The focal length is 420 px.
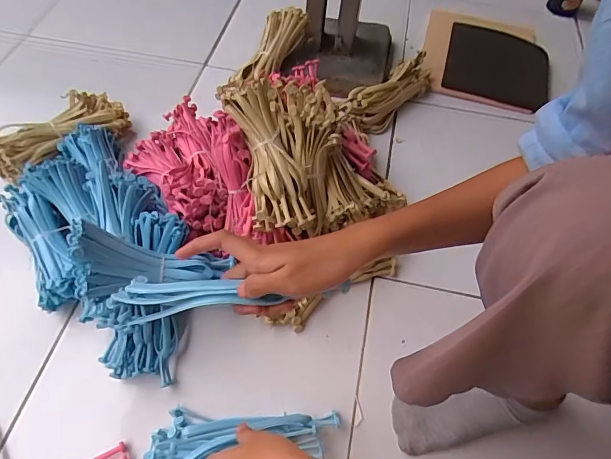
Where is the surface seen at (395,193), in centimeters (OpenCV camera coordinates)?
(13.4, -5.3, 62.0)

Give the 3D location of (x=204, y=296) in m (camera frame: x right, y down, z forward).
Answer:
(-0.083, 0.055, 0.344)

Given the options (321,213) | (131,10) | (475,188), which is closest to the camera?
(475,188)

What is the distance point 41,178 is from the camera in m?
0.59

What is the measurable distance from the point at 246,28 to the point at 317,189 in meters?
0.63

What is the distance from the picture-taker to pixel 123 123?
701 mm

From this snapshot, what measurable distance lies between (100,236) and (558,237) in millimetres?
454

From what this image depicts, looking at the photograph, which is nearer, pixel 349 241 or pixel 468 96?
pixel 349 241

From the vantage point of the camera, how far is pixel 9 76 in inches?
37.41

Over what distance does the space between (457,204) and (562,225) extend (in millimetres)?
129

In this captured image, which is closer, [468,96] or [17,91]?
[468,96]

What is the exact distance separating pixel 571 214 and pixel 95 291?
0.45 metres

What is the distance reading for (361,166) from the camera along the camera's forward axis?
0.61 metres

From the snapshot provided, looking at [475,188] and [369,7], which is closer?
[475,188]

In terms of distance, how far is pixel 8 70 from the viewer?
0.93 metres

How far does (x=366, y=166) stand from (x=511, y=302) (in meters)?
0.39

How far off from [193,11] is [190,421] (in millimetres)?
1158

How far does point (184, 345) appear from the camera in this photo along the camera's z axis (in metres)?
0.56

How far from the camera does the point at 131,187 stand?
567 mm

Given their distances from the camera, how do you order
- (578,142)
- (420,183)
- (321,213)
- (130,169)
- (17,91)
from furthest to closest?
(17,91) → (420,183) → (130,169) → (321,213) → (578,142)

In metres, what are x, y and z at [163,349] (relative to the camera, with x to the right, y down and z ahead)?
(-0.181, 0.153, 0.533)

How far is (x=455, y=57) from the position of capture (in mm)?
848

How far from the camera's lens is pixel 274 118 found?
54.8 cm
